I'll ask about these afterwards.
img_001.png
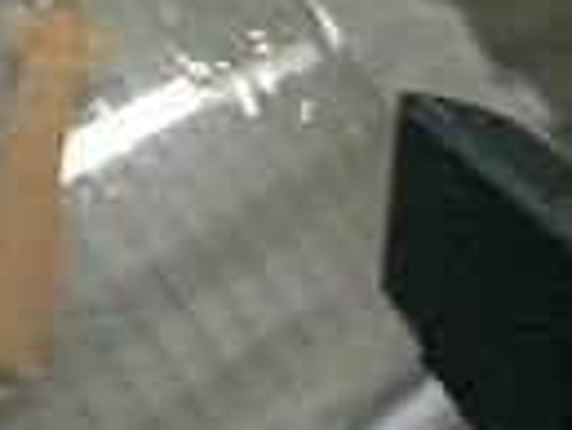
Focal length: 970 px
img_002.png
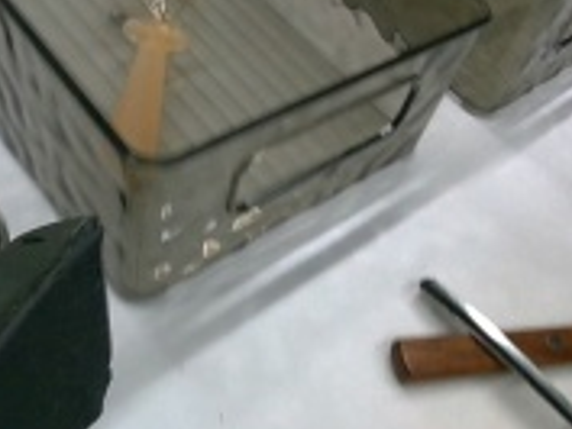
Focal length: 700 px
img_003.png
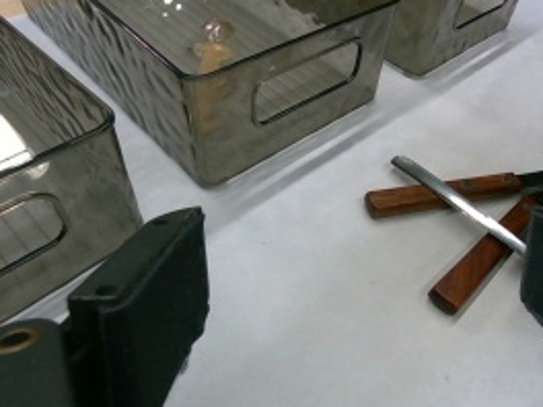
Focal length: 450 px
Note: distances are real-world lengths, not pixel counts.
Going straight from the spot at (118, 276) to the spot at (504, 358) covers 7.5 inches.
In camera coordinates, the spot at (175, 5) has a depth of 15.9 inches.
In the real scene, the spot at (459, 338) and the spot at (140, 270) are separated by 7.0 inches, point to point.
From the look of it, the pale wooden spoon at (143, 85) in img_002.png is 11.0 inches from the camera.
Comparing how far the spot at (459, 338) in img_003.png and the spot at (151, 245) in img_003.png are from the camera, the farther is the spot at (459, 338) in img_003.png.
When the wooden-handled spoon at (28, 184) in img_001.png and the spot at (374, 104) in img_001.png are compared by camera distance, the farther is the spot at (374, 104) in img_001.png.
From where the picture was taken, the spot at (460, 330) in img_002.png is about 10.3 inches away.
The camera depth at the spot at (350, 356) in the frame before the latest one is 9.7 inches.
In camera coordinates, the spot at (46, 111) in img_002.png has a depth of 8.5 inches.
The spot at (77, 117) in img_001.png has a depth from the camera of 8.6 inches.
